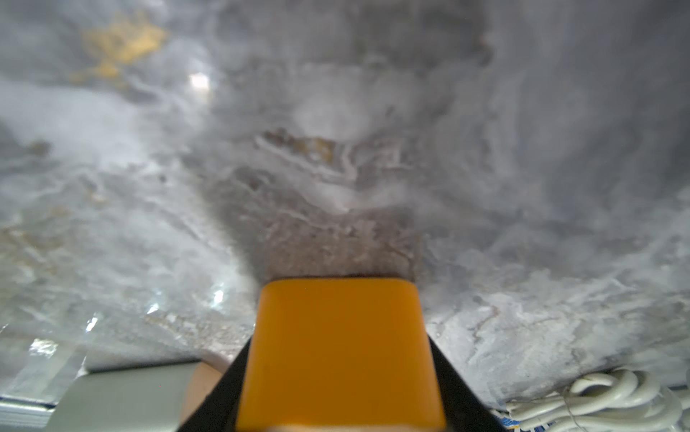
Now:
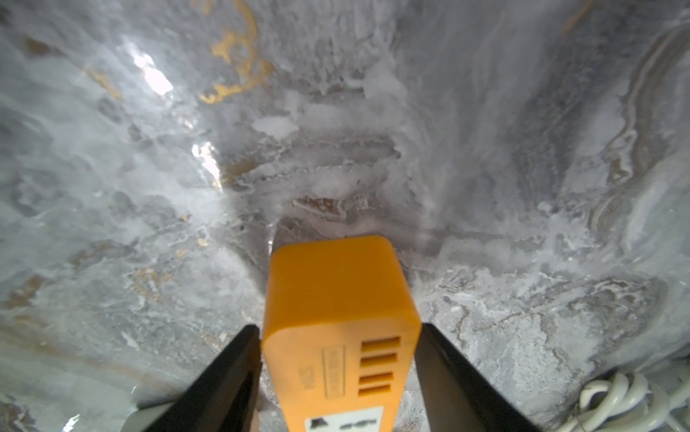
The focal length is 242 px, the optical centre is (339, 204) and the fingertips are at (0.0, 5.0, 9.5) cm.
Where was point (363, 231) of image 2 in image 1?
[382, 205]
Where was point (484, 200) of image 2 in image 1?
[602, 173]
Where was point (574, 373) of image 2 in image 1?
[580, 367]
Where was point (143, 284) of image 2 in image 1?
[17, 251]
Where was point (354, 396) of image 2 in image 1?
out of view
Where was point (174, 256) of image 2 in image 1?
[51, 214]
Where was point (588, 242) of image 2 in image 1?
out of view
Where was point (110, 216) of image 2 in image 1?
out of view
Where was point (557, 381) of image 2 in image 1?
[560, 371]
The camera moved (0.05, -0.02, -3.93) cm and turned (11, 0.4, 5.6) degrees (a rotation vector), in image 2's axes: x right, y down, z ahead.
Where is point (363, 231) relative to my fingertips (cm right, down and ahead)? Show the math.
Same point in image 1: (382, 205)
Lens distortion: small
With the camera's turn undone = (382, 205) rotated by (-11, -0.4, -5.6) degrees = (383, 248)
Shift in x = 383 - 363 = 20 px
Pixels from centre = 383 - 339 = 44 px
Depth = (focal length × move right - pixels from centre × move ahead) / shift = (242 × 0.05 - 44 × (-3.93)) / 20 = (12.1 - (-172.92)) / 20 = 185.02 / 20 = 9.3 cm
Right of the camera = (x - centre x) × depth / focal length = (363 - 339) × 9.3 / 242 = 0.9 cm
Down from the camera = (y - centre y) × depth / focal length = (231 - 204) × 9.3 / 242 = 1.0 cm
From the fingertips = (right, down, depth) - fingertips = (0.9, 1.0, 9.3) - (0.0, 5.0, 9.5) = (0.9, -4.0, -0.2) cm
Would closing now pinch that exact spot? no
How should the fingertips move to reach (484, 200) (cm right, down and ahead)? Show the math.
Same point in image 1: (602, 173)
Lens distortion: small
With the camera's turn undone = (602, 173) rotated by (-11, -0.4, -5.6) degrees = (592, 195)
Shift in x = 592 - 484 = 108 px
Pixels from centre = 592 - 339 = 253 px
Depth = (focal length × move right - pixels from centre × move ahead) / shift = (242 × 0.05 - 253 × (-3.93)) / 108 = (12.1 - (-994.29)) / 108 = 1006.39 / 108 = 9.3 cm
Right of the camera = (x - centre x) × depth / focal length = (484 - 339) × 9.3 / 242 = 5.6 cm
Down from the camera = (y - centre y) × depth / focal length = (200 - 204) × 9.3 / 242 = -0.2 cm
From the fingertips = (right, down, depth) - fingertips = (5.6, -0.2, 9.3) - (0.0, 5.0, 9.5) = (5.6, -5.2, -0.2) cm
Would closing now pinch that exact spot? no
